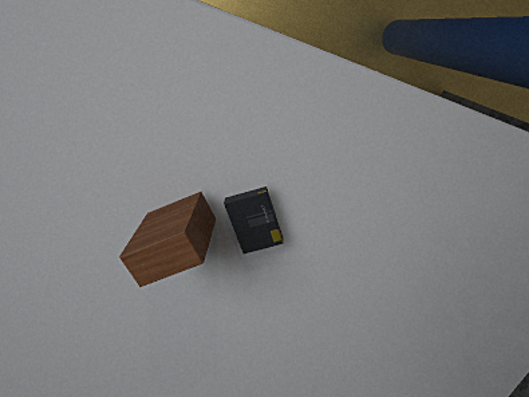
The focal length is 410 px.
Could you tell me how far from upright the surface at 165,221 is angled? 0 degrees
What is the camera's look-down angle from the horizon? 68 degrees
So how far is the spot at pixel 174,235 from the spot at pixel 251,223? 9.1 cm
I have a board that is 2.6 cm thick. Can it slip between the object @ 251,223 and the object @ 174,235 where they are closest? No
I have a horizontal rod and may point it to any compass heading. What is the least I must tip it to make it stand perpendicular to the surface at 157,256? 90 degrees
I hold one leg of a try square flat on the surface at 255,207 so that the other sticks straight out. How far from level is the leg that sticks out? 90 degrees
